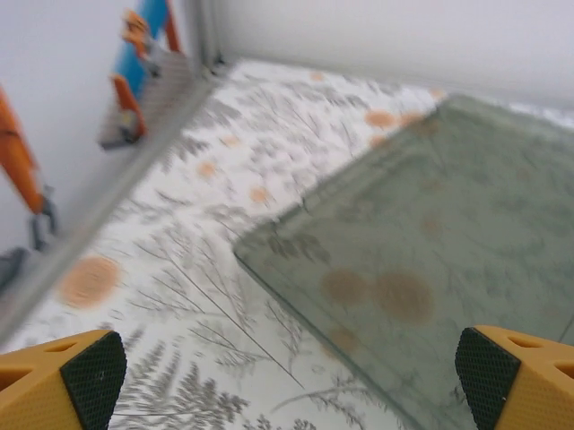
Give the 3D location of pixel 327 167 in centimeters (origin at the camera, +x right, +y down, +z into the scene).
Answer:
(4.1, -4.3, 32.1)

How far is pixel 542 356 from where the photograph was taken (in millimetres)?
71

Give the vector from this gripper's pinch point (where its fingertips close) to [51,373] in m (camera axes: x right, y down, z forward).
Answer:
(-0.047, -0.004, -0.025)

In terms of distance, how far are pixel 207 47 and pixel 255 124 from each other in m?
0.201

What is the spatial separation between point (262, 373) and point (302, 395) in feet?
0.087

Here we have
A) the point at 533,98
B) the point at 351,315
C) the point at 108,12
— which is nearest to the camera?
the point at 351,315

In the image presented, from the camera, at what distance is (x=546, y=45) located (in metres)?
0.399

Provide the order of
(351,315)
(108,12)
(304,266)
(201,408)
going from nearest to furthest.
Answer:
(201,408) → (351,315) → (304,266) → (108,12)

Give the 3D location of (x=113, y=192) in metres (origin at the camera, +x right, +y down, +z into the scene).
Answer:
(-0.152, -0.021, 0.315)

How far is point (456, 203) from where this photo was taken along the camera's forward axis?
0.292 meters

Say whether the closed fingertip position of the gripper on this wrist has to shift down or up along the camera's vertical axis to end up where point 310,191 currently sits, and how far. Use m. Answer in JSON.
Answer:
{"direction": "up", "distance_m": 0.055}

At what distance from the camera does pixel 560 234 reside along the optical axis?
10.71 inches

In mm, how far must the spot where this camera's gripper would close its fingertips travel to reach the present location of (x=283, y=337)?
135

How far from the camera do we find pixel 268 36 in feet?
1.628

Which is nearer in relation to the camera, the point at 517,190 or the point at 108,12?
the point at 517,190

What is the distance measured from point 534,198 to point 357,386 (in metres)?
0.225

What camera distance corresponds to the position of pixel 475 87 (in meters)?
0.454

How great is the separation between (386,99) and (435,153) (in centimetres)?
9.8

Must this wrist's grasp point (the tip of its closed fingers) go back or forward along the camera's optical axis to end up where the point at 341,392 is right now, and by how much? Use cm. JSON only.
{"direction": "forward", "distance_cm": 10.7}

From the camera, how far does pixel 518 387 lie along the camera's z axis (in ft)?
0.230

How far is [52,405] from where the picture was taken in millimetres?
68

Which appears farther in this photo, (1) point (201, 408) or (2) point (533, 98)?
(2) point (533, 98)

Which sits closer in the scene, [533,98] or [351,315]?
[351,315]

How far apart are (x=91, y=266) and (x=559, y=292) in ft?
1.082

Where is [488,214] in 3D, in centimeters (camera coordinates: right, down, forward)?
(16.7, -0.1, 28.5)

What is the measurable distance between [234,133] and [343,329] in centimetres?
22.1

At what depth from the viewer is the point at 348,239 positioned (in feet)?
0.880
